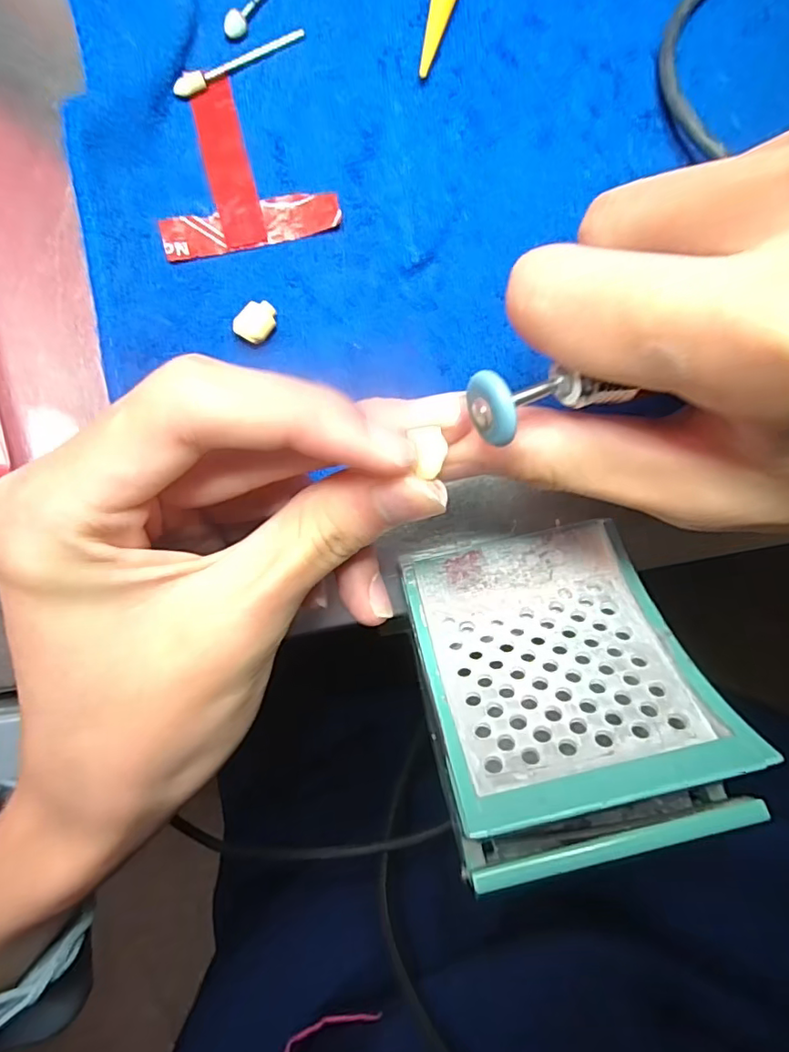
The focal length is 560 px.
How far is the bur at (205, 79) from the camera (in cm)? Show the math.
Opposite edges: (174, 94), (301, 28)
Physical span ~ 4.6 cm
Span in the image = sqrt((301 - 174)**2 + (94 - 28)**2) = 143 px
Depth = focal length * physical span / span in the image = 560 * 4.6 / 143 = 18.0 cm
